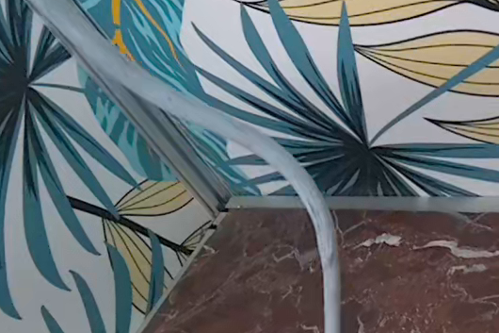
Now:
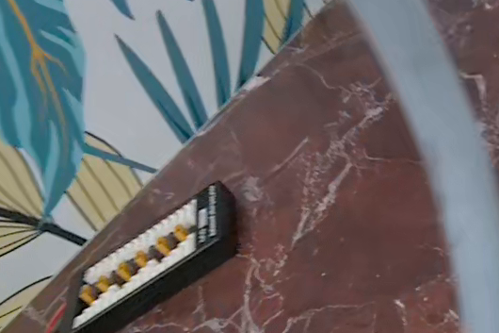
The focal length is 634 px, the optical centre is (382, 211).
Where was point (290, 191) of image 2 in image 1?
out of view
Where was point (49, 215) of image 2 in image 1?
out of view
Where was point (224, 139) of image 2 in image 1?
out of view
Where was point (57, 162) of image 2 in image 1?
out of view
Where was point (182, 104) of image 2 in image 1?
out of view
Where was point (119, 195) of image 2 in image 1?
out of view
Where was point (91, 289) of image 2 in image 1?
out of view
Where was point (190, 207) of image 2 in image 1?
out of view
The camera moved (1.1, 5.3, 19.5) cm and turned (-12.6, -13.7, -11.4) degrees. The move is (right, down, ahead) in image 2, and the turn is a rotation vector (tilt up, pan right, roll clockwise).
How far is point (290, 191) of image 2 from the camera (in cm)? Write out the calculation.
Same point in image 1: out of view, so can't triangulate
Estimated depth ≈ 45.5 cm
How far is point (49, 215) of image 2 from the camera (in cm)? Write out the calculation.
Same point in image 1: out of view, so can't triangulate
Estimated depth ≈ 62.4 cm
